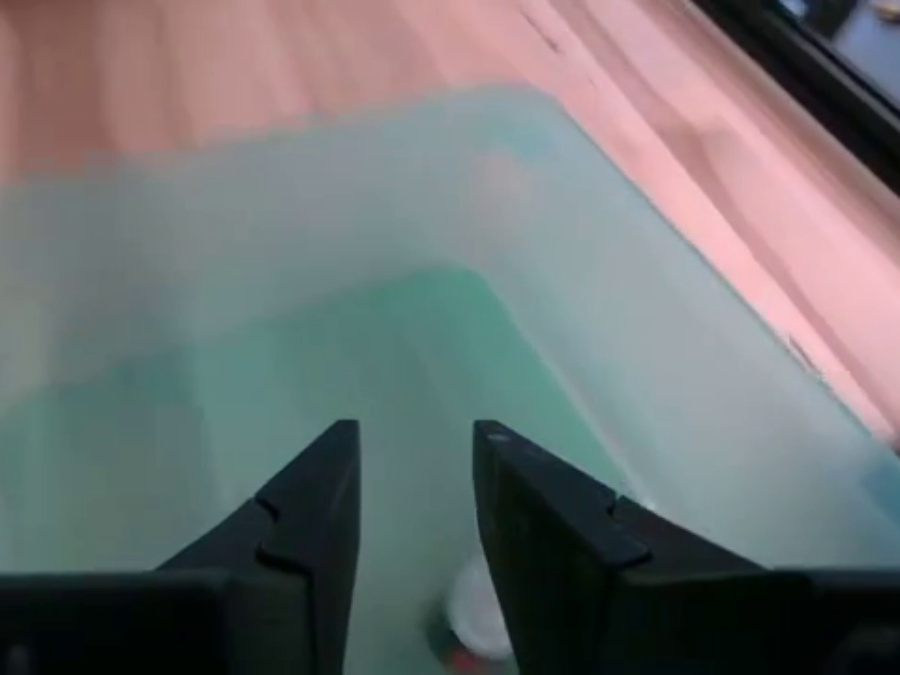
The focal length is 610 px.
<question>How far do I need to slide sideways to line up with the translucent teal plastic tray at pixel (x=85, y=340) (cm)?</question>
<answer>9.9 left</answer>
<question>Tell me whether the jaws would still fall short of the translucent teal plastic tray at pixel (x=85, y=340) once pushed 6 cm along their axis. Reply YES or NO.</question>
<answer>YES.</answer>
